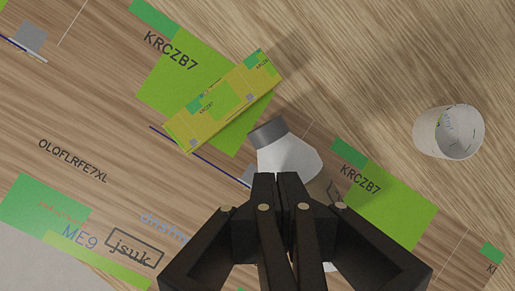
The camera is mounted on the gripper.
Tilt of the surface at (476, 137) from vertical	1°
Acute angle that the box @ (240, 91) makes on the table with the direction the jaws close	37°
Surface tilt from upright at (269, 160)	45°
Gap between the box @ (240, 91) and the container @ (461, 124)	0.13 metres
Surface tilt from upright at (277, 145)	63°
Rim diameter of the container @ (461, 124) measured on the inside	0.05 metres
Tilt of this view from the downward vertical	8°
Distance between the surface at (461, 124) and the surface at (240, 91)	0.21 metres
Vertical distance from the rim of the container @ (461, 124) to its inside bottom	0.02 metres
